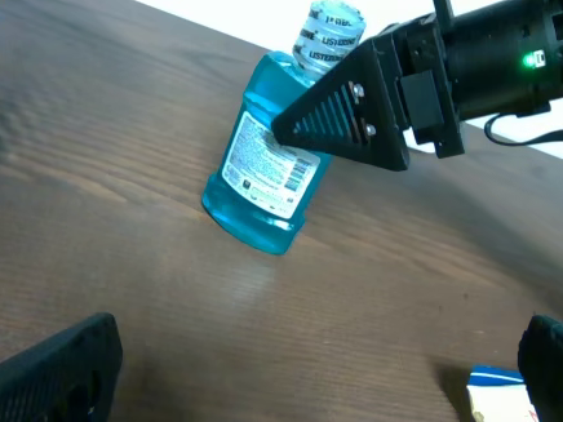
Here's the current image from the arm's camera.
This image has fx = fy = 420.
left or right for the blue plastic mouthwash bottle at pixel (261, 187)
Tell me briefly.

Left, as far as I can tell.

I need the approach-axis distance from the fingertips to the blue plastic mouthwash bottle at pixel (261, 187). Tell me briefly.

179 mm ahead.

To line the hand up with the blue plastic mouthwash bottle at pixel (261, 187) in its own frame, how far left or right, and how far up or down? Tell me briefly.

You'd move 37 mm left and 48 mm down.

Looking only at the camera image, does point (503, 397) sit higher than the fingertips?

No.

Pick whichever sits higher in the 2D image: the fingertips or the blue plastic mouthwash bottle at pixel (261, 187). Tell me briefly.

The blue plastic mouthwash bottle at pixel (261, 187) is higher in the 2D image.

